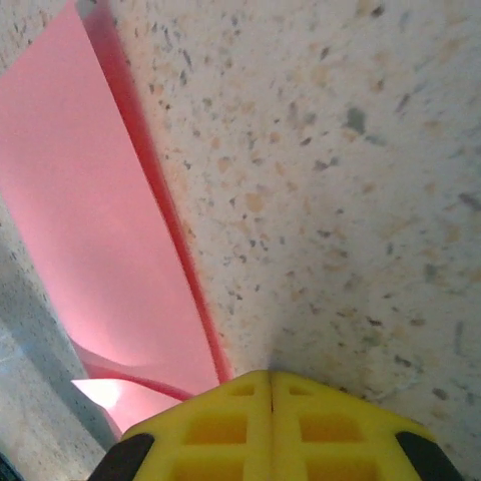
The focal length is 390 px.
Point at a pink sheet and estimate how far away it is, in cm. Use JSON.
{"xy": [51, 135], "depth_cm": 12.4}
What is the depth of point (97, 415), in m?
0.185
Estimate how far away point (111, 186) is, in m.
0.111
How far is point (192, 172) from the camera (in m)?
0.088
